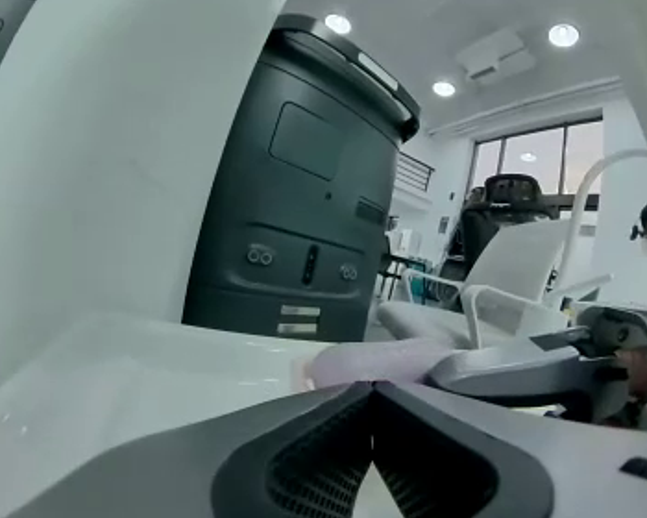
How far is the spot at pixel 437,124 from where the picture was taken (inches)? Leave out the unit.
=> 237.8
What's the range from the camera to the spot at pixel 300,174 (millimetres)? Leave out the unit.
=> 564
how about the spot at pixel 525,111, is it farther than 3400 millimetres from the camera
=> yes
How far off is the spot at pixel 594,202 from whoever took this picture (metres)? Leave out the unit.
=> 3.422
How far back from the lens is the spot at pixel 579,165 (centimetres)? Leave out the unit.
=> 370.6
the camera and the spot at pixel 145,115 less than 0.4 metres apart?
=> yes
